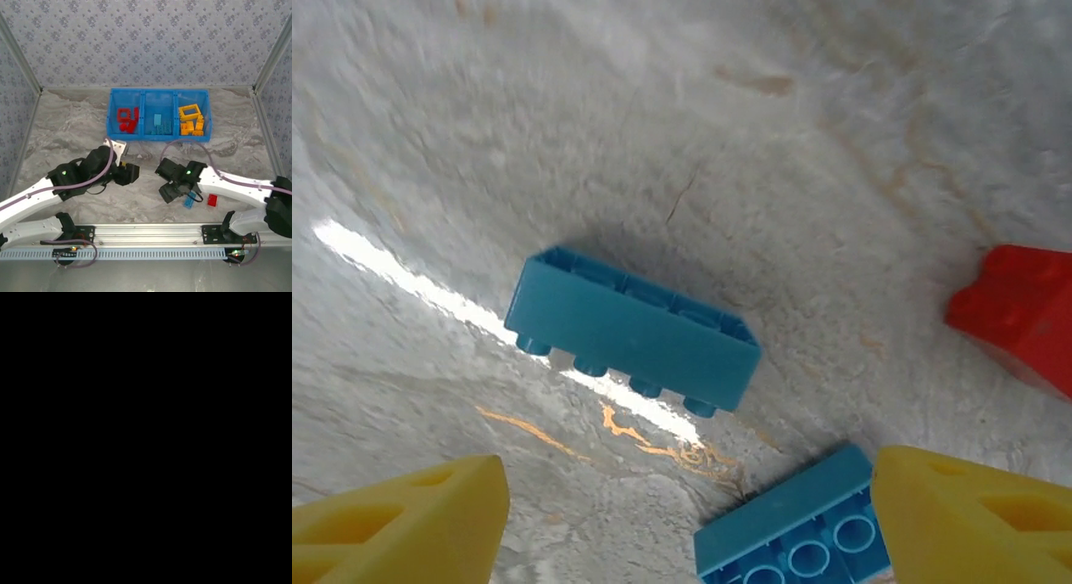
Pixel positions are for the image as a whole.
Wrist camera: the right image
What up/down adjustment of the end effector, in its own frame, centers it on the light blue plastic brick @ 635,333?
12 millimetres up
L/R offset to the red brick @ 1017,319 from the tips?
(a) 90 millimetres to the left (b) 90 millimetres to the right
b
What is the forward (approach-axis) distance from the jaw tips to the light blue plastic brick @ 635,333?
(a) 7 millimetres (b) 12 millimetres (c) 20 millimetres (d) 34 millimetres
d
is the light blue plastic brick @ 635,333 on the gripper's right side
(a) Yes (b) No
b
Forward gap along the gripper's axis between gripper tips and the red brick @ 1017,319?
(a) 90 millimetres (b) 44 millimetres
b
